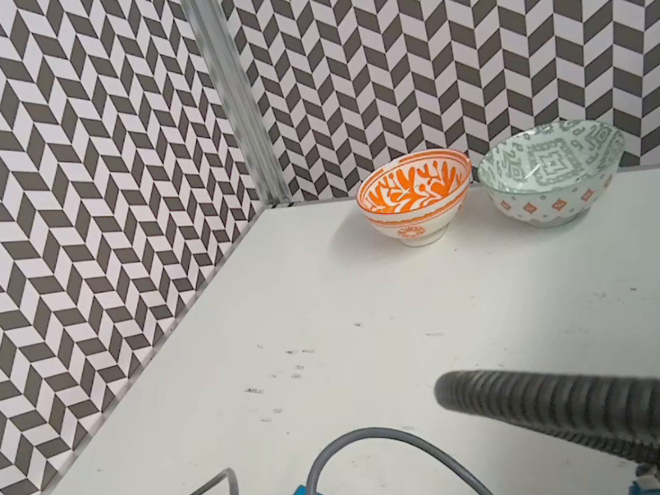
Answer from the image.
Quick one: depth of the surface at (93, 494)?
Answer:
445 mm.
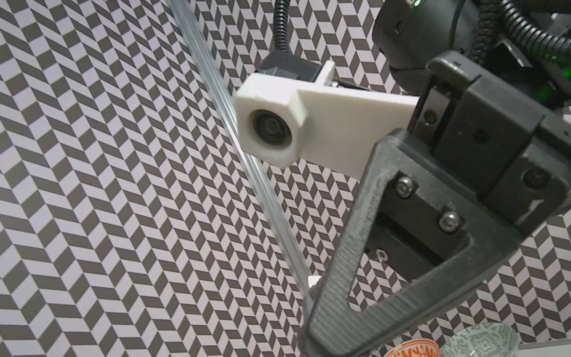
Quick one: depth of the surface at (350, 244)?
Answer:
106 mm.
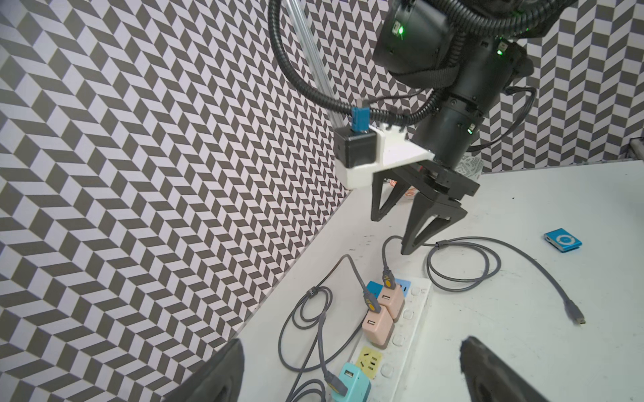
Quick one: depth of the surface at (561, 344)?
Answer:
278 mm.
